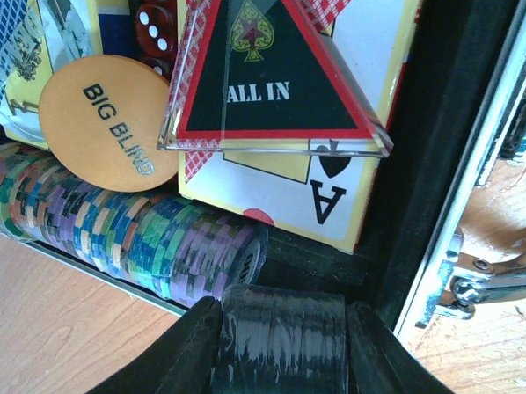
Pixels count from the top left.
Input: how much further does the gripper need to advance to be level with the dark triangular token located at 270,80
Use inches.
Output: Roughly 0.9 in.
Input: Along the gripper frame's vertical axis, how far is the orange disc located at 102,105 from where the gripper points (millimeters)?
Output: The TCP, moving up or down in the tool frame to center on the orange disc located at 102,105, needs to go 48 mm up.
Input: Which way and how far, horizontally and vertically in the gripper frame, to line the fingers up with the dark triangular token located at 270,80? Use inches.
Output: It's 0.2 in to the left and 2.3 in up in the gripper's frame.
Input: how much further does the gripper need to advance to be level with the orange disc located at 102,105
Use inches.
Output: Roughly 1.7 in.
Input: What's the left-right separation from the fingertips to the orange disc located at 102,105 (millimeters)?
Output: About 60 mm to the left.
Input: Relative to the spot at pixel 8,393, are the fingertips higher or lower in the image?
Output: The fingertips are higher in the image.
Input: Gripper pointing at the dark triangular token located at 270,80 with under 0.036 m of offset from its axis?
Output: No.
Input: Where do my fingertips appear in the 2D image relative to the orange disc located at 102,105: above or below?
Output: In the 2D image, the fingertips are below the orange disc located at 102,105.
